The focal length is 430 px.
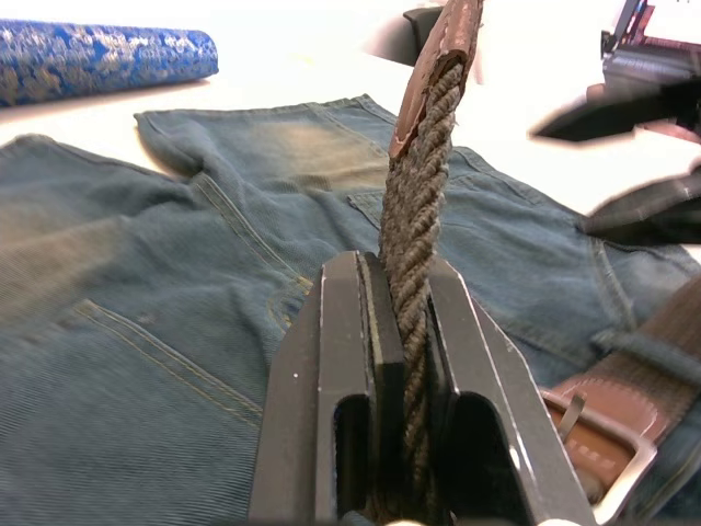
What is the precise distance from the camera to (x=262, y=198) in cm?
31.5

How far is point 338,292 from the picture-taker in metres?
0.070

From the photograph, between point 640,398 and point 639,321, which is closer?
point 640,398

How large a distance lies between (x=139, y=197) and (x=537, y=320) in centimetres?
27.6

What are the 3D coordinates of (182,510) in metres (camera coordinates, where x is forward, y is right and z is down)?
(0.149, -0.059, 0.087)

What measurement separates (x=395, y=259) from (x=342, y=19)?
0.938 metres

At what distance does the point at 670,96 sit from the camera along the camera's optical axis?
202 millimetres

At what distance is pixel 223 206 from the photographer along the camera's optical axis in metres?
0.299

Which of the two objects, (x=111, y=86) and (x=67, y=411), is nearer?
(x=67, y=411)

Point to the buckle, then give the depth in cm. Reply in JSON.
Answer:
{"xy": [600, 439], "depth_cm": 14.5}

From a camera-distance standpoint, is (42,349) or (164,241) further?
(164,241)

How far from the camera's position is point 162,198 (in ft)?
0.991

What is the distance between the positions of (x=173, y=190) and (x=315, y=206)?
10.2 cm

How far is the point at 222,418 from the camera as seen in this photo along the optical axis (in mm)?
179

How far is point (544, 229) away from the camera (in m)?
0.336

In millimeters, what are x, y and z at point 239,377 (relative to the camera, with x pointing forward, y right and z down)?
(195, -50, 53)

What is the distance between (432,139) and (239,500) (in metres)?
0.144

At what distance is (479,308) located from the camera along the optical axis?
0.223 ft
